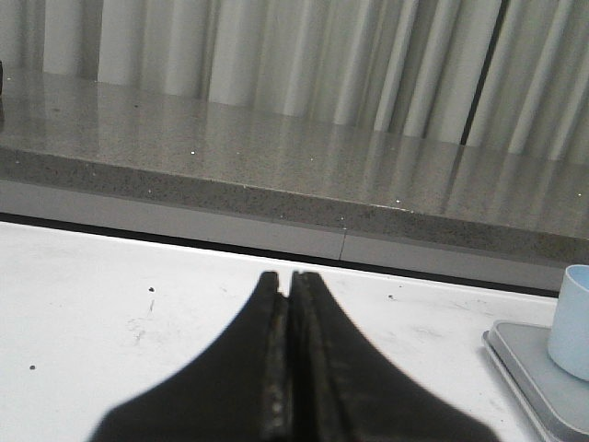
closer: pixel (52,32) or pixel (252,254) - Pixel (252,254)
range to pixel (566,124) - 120.8cm
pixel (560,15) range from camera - 109.8cm
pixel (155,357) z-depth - 38.8cm
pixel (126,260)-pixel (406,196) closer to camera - Pixel (126,260)
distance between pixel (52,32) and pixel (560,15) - 122.0cm
